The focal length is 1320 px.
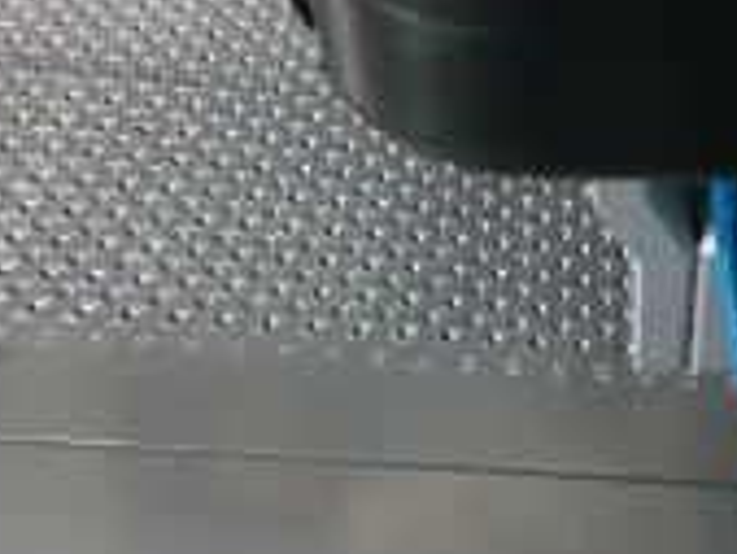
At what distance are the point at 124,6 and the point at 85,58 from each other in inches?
1.90

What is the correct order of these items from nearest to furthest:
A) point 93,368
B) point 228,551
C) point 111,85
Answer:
point 228,551 < point 93,368 < point 111,85

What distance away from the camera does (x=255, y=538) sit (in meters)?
0.529

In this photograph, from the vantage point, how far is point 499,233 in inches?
25.22

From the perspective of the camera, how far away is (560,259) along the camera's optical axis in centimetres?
62.8

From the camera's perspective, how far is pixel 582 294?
0.612 m

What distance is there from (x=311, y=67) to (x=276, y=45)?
0.088 feet

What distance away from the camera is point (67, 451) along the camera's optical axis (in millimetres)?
559

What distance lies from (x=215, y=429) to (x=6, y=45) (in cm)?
27.8

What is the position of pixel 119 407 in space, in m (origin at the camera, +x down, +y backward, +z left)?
(0.054, -0.573, 0.101)

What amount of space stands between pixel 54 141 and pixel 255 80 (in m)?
0.104

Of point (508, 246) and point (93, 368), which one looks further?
point (508, 246)

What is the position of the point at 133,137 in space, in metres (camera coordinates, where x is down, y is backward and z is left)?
(-0.069, -0.686, 0.115)

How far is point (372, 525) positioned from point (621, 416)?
11.8cm

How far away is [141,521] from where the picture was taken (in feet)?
1.762

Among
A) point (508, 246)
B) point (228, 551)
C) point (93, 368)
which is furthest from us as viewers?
point (508, 246)

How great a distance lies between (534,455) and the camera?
55.2cm

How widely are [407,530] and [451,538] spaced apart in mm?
18

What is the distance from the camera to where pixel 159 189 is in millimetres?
662

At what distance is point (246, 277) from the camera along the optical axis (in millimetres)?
622

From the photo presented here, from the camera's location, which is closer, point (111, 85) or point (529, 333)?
point (529, 333)

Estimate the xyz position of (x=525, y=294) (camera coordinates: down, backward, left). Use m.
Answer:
(0.008, -0.613, -0.072)

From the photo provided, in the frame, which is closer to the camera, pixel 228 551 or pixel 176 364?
pixel 228 551
